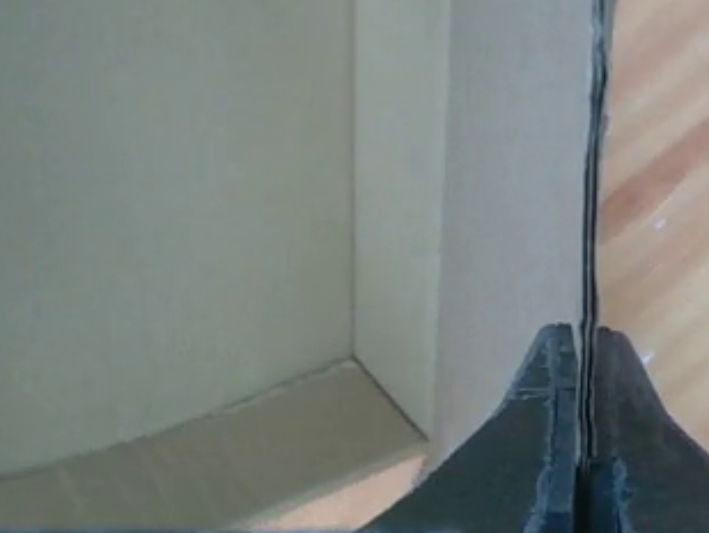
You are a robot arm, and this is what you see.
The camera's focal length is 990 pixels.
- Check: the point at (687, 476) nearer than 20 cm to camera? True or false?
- True.
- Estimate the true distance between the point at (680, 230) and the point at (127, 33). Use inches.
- Around 8.2 in.
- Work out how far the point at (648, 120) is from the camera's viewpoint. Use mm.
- Around 376 mm.
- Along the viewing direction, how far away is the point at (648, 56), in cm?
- Around 37.6 cm.
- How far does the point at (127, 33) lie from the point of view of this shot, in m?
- Around 0.341 m.
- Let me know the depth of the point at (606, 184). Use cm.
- Around 38.5 cm.
